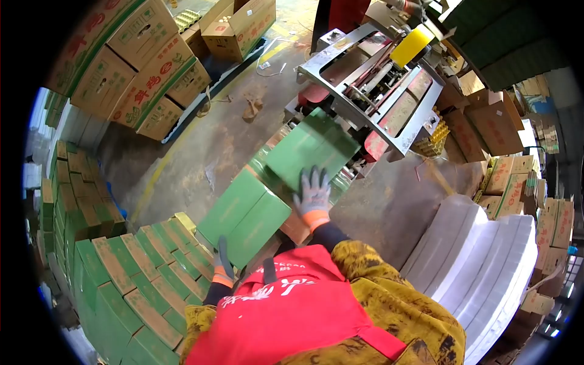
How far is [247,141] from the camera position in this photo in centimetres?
129.5

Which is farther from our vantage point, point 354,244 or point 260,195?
point 260,195

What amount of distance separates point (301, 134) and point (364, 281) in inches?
17.53

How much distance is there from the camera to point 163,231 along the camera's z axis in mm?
822

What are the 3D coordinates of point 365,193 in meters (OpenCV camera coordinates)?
(0.431, 0.050, 1.448)

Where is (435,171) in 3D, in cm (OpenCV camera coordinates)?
(123.4, -16.0, 156.7)

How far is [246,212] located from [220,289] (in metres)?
0.243

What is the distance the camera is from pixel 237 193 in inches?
20.81

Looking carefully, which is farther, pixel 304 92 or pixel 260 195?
pixel 304 92

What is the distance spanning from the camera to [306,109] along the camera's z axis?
0.650 meters

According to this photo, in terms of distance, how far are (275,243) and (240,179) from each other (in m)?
0.890

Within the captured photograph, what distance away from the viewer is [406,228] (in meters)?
1.469

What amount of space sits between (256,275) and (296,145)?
0.380m

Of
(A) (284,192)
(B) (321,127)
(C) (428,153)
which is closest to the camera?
(B) (321,127)

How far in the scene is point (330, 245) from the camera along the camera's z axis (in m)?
0.449

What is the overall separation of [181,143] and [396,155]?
1.520 meters

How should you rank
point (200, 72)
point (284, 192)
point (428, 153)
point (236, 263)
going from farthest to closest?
1. point (428, 153)
2. point (200, 72)
3. point (284, 192)
4. point (236, 263)

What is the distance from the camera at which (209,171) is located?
1.272m

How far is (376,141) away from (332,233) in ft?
1.177

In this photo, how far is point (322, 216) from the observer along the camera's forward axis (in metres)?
0.493

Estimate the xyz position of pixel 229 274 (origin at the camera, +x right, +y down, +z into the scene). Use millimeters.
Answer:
(-239, 254, 471)

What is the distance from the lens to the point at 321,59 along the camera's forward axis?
0.499 metres
